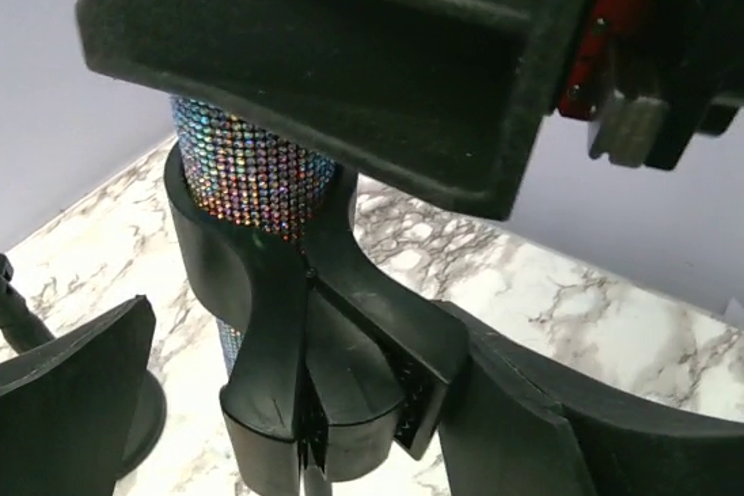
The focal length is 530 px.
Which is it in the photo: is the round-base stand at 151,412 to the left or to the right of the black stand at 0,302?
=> right
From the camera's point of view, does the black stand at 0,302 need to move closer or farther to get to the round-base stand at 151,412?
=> closer
